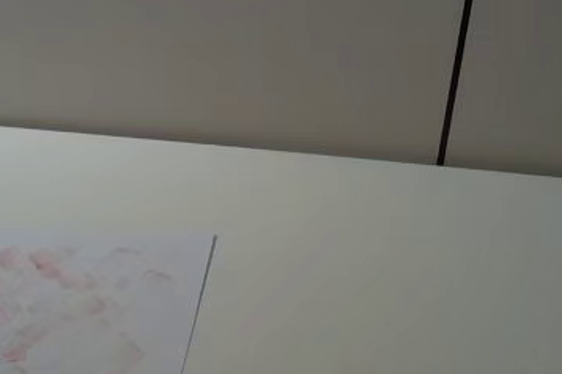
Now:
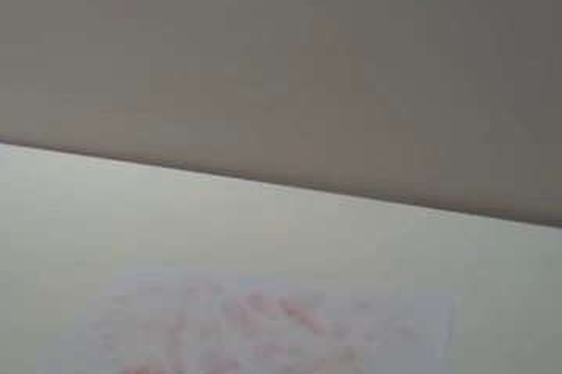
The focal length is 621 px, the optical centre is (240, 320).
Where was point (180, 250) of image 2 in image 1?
out of view
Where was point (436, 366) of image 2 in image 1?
[189, 308]
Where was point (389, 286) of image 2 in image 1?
[152, 229]
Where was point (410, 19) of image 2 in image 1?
out of view
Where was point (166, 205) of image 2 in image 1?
out of view
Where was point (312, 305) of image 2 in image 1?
[66, 257]
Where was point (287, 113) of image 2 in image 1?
[53, 52]
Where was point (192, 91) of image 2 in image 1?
out of view
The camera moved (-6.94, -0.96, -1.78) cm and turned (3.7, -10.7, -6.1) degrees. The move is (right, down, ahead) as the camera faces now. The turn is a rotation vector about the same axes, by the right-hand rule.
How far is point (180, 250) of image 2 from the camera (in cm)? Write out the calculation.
Same point in image 1: out of view, so can't triangulate
Depth ≈ 42.0 cm
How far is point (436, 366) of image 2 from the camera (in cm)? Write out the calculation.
Same point in image 1: (189, 308)
Lens distortion: small
With the camera's turn undone = (189, 308) rotated by (-3.7, 10.7, 6.1) degrees = (305, 349)
Parallax in x = 305 − 436 = -131 px
Pixels from centre = 305 − 240 = 65 px
Depth = (focal length × move right − pixels from centre × move ahead) ÷ parallax = (621 × (-6.94) − 65 × (-1.78)) ÷ (-131) = (-4309.74 − (-115.7)) ÷ (-131) = -4194.04 ÷ (-131) = 32.0 cm
